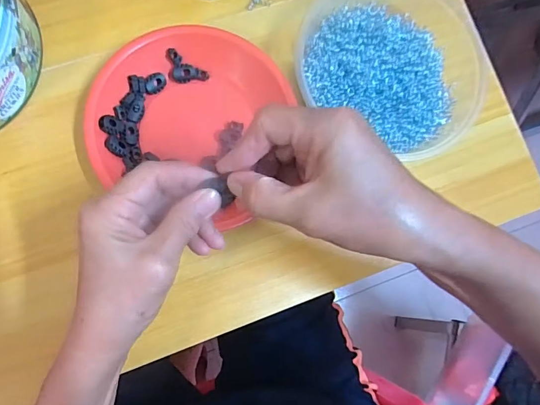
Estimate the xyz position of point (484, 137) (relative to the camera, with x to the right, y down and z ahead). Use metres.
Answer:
(0.228, -0.066, 0.481)

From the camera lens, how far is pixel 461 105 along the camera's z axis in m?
0.439

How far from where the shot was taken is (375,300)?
101.5 centimetres

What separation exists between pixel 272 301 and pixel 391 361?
2.380 ft

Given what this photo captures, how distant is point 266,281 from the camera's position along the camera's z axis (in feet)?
1.250

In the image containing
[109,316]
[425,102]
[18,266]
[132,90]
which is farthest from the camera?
[425,102]

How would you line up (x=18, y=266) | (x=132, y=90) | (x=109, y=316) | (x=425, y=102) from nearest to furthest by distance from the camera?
(x=109, y=316) < (x=18, y=266) < (x=132, y=90) < (x=425, y=102)

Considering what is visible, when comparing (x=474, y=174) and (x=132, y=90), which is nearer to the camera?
(x=132, y=90)

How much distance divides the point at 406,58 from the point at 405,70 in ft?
0.042

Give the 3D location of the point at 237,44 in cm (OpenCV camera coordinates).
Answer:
(-3.5, -14.9, 40.2)

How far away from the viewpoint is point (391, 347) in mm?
984

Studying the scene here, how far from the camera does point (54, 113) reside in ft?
1.217

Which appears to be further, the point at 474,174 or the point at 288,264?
the point at 474,174

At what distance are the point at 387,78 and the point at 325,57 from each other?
0.063 m

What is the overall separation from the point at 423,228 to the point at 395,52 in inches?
10.61

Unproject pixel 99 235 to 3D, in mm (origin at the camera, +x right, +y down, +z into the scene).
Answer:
(-99, 19, 216)

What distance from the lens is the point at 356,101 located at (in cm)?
41.6

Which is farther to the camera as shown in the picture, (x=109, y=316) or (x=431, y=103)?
(x=431, y=103)

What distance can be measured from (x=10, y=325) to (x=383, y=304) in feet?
2.831

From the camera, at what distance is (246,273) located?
14.99 inches

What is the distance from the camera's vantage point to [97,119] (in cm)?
35.8

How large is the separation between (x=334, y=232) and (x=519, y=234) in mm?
1210

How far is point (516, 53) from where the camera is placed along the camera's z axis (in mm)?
1262
